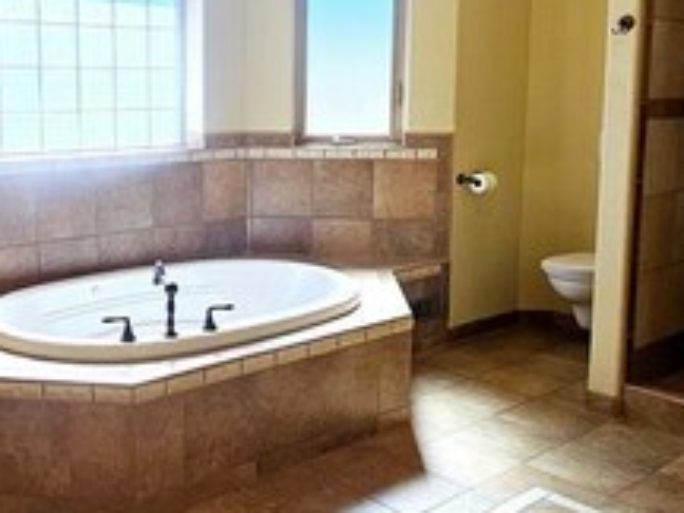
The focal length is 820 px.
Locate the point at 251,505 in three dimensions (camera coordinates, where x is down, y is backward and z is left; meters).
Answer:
(0.73, -2.50, 0.29)

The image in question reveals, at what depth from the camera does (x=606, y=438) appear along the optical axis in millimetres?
3192

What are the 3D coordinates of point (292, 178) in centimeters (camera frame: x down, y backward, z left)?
(-37, -387, 25)

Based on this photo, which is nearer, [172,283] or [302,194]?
[172,283]

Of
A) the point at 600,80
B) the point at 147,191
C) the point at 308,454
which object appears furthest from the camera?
the point at 600,80

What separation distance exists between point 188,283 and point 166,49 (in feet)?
3.60

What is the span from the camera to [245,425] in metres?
2.57

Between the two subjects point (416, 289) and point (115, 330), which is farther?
point (416, 289)

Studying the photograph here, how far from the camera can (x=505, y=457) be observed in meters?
2.98

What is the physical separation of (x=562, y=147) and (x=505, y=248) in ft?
1.86

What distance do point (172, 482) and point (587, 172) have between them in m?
2.71

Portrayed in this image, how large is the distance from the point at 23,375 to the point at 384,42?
2.42 m

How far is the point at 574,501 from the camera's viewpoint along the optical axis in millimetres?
2703

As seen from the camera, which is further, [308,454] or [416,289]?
[416,289]

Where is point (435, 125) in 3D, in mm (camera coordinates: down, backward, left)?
(-609, -3860, -391)

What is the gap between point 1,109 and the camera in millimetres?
3069

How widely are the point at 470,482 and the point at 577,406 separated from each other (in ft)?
2.80

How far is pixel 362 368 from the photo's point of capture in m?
2.95

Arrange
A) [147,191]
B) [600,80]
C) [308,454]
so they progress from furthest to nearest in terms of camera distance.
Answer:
[600,80] → [147,191] → [308,454]

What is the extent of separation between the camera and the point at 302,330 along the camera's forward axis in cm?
280

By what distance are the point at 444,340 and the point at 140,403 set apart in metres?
2.09

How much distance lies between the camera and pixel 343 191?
12.8 ft

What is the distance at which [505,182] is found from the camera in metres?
4.24
